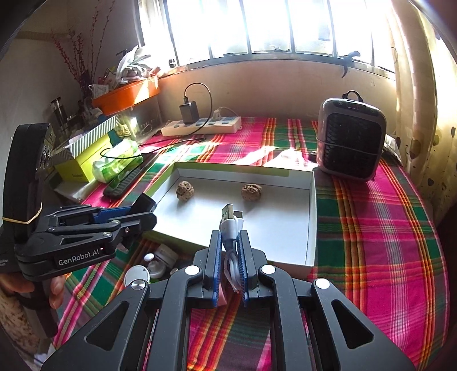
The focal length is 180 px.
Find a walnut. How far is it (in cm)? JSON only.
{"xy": [184, 191], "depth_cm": 26.3}
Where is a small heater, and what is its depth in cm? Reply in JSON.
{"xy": [351, 130], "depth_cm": 20.3}
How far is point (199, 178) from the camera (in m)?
0.319
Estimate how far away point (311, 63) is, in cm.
38.5
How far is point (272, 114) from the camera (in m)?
0.539
